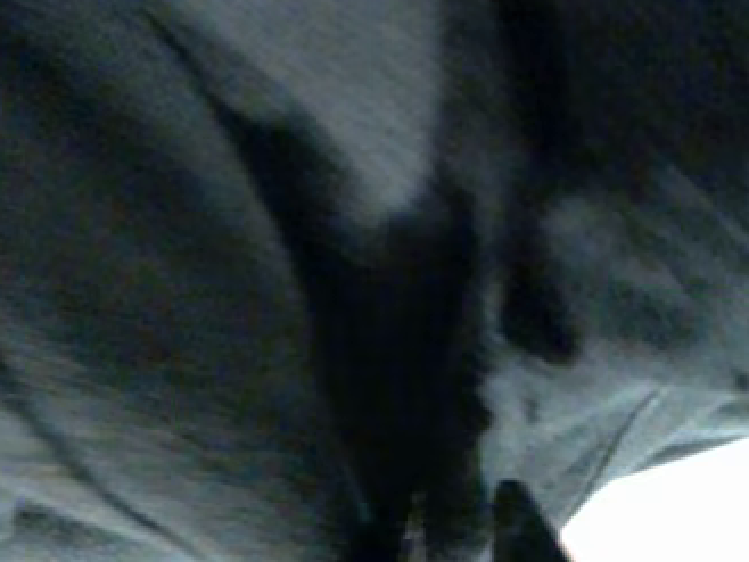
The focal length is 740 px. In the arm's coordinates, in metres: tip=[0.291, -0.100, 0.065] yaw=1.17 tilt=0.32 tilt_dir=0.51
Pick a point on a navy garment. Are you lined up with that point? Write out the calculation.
Navy garment: at (322, 180)
Where the gripper would land: (379, 240)
Offset right in the image ~ -0.009 m
Offset up in the image ~ 0.014 m
Image right, in the arm's axes = (cos(yaw), sin(yaw)) = (cos(1.17), sin(1.17)) = (0.390, 0.921)
Image up, in the arm's axes = (-sin(yaw), cos(yaw)) = (-0.921, 0.390)
Move = offset right * image right + offset up * image up = -0.009 * (0.390, 0.921) + 0.014 * (-0.921, 0.390) = (-0.016, -0.003) m
Goal = tip + move = (0.291, -0.100) + (-0.016, -0.003) = (0.275, -0.103) m
Length of the move = sqrt((-0.016)**2 + (-0.003)**2) = 0.016 m
Lined up (within 0.02 m)? 0.016 < 0.02, so yes
